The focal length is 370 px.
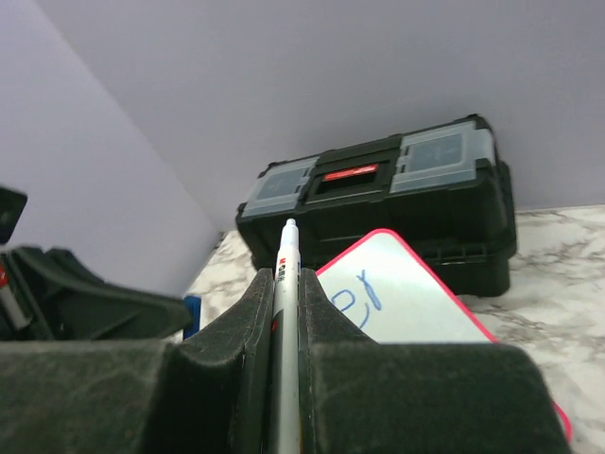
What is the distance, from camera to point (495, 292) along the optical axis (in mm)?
532

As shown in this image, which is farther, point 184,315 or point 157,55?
point 157,55

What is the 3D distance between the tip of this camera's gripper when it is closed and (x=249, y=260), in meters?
0.75

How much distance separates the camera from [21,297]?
0.23m

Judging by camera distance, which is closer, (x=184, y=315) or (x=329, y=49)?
(x=184, y=315)

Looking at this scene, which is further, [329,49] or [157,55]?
[157,55]

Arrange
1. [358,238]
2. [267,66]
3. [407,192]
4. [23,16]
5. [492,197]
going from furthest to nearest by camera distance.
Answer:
[23,16] → [267,66] → [358,238] → [407,192] → [492,197]

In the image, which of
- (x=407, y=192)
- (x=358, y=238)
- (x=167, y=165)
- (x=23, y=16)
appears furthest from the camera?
(x=167, y=165)

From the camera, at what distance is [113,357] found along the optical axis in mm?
33

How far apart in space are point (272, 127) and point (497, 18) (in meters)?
0.41

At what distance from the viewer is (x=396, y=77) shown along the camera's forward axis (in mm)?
574

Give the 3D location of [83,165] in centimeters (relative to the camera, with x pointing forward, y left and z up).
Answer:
(77.4, 46.6, 13.3)

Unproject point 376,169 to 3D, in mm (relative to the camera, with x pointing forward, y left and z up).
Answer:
(545, -105, 87)

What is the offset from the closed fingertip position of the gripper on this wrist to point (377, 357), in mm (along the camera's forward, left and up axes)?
(-116, -13, 8)

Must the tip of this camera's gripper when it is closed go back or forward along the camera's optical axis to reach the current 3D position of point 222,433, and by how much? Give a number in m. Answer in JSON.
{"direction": "back", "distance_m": 0.102}

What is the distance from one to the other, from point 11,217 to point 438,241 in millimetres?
450

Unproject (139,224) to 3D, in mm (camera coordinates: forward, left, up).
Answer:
(871, 390, 10)

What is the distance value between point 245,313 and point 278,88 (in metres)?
0.64

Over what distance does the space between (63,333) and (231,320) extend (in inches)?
8.07

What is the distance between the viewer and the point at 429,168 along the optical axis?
0.48 m

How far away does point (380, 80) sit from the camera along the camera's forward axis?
1.930 feet

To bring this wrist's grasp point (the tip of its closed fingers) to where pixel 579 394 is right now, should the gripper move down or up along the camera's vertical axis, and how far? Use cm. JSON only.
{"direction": "down", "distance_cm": 16.6}

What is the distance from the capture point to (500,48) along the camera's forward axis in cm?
49.3

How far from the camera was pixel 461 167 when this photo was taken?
458mm

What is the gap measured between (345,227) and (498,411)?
0.51 m

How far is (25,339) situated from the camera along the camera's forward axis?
0.23m

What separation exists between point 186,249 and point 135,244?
14.4 centimetres
